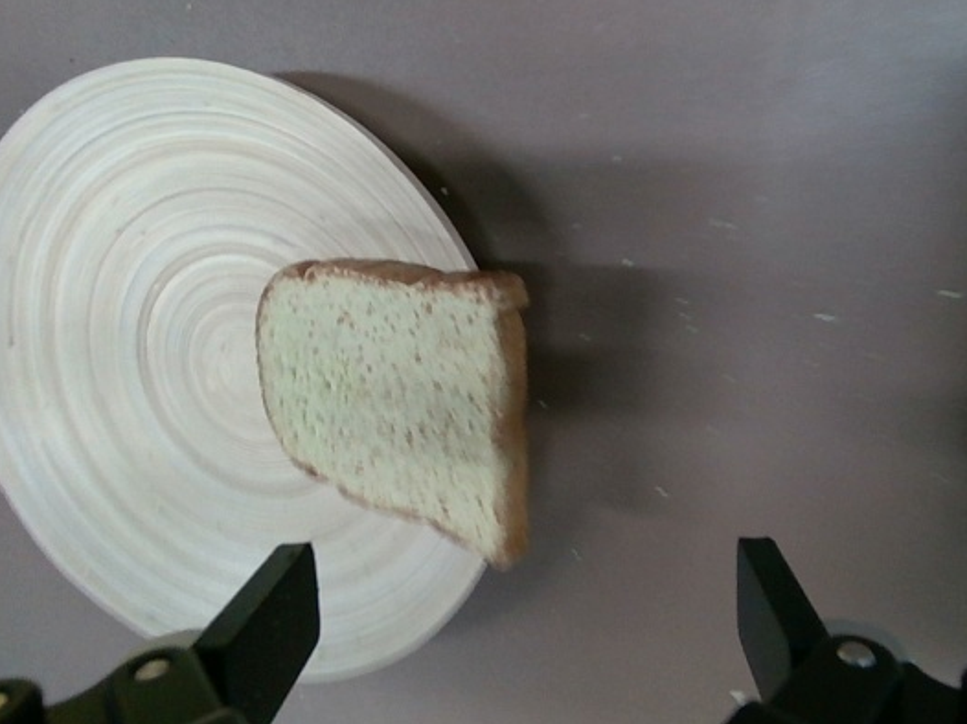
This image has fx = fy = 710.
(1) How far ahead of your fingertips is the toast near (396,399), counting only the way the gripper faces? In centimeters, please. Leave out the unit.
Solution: 13.9
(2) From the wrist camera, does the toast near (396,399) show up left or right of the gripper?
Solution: left
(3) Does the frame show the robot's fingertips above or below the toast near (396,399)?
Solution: below
